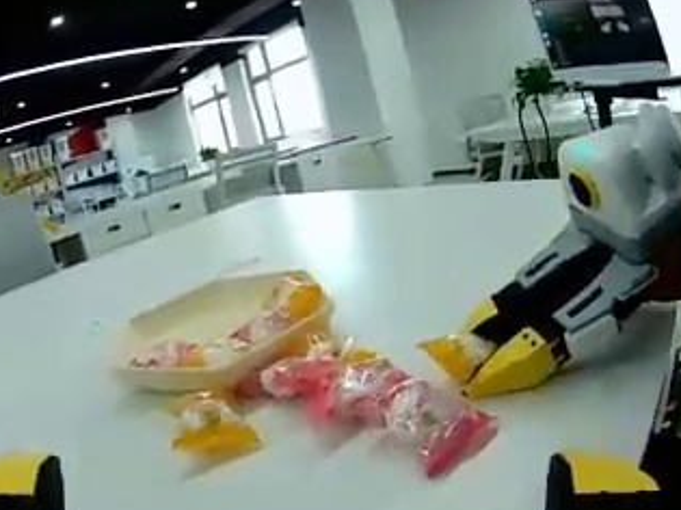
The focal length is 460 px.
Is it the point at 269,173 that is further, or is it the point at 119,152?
the point at 119,152

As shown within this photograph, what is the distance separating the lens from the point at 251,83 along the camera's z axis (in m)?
5.156

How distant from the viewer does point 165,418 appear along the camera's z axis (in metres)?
0.306

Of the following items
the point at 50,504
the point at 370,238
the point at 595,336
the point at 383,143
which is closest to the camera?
the point at 50,504

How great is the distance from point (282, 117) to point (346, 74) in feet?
4.375

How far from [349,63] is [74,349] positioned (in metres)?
4.155

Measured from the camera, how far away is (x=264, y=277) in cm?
48.2

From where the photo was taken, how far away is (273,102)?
5218 millimetres

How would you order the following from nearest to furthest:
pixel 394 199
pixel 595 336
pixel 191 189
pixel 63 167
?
pixel 595 336 → pixel 394 199 → pixel 191 189 → pixel 63 167

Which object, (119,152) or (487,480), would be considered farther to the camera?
(119,152)

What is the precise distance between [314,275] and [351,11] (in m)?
4.072

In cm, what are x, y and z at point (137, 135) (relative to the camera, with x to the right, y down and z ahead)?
(-260.4, -154.4, 534.6)

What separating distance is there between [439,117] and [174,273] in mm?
4773

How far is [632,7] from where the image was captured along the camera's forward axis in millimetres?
783

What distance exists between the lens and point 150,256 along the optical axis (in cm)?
91.5

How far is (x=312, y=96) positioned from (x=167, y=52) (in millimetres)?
1915

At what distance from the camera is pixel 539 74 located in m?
2.492

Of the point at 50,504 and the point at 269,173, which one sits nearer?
the point at 50,504

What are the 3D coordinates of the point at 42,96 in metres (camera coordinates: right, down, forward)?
(-3.828, -2.049, 4.744)

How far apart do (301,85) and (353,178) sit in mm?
2063

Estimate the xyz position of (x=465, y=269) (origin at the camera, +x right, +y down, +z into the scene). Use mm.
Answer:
(132, 15, 469)

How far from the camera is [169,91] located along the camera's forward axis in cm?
520.1

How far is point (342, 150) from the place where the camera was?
3604mm
